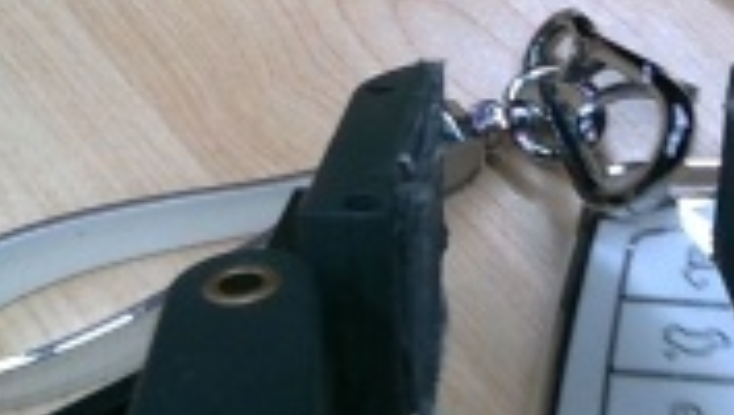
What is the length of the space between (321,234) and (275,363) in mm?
13

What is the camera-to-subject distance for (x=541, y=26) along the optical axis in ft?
0.506

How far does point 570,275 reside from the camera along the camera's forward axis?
12.7 cm

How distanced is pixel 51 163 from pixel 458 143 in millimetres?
70

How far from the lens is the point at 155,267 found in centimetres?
15.2

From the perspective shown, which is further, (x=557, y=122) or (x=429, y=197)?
(x=557, y=122)

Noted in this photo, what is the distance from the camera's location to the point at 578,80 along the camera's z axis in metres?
0.135

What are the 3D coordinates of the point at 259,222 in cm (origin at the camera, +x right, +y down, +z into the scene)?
(-1.7, 0.2, 15.0)

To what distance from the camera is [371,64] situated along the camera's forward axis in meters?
0.161

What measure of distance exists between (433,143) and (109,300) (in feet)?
0.259

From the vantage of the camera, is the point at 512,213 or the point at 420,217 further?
the point at 512,213

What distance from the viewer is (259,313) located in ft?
0.229

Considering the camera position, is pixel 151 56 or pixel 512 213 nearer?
pixel 512 213

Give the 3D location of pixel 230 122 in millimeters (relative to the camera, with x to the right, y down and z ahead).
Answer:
(-23, -15, 161)

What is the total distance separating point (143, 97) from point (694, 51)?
0.098 metres

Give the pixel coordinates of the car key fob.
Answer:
(678, 408)

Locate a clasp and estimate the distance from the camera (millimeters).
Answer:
(586, 105), 132 millimeters

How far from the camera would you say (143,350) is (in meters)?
0.146

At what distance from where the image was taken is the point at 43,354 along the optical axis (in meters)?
0.146
